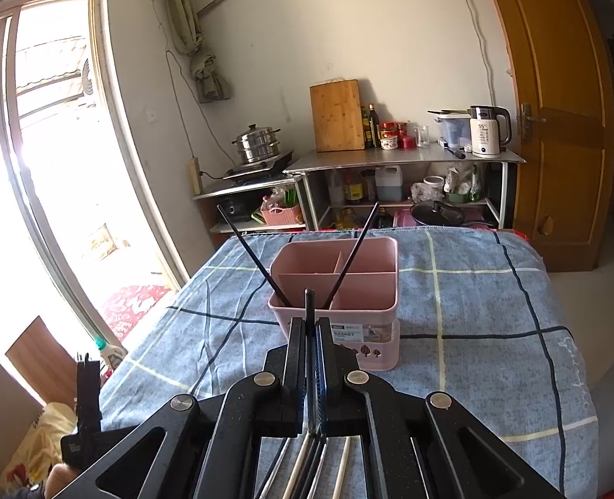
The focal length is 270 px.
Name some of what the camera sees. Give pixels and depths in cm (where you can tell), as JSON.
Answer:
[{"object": "pink utensil basket", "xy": [335, 289], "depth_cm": 29.0}, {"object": "black chopstick", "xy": [308, 306]}]

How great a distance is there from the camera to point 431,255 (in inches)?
19.13

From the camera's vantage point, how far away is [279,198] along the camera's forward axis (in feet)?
4.822

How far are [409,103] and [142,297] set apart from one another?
246.0cm

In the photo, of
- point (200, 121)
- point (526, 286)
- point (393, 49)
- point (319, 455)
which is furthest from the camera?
point (200, 121)

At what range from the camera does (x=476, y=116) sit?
35.50 inches

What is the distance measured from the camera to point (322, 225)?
1531 millimetres

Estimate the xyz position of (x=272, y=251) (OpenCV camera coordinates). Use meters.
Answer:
(-0.083, 0.005, 0.641)

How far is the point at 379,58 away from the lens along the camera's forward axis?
1.224 meters

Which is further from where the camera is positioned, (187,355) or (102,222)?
(102,222)

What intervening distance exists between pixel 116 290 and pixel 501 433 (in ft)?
9.693

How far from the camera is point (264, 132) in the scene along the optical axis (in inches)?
55.85

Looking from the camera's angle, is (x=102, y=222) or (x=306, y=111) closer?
(x=306, y=111)

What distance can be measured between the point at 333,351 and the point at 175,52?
1945mm

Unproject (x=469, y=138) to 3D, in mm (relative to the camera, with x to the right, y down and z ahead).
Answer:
(838, -583, 1107)

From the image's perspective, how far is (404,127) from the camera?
1386mm

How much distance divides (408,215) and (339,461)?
4.550ft

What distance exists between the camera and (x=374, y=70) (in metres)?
1.282
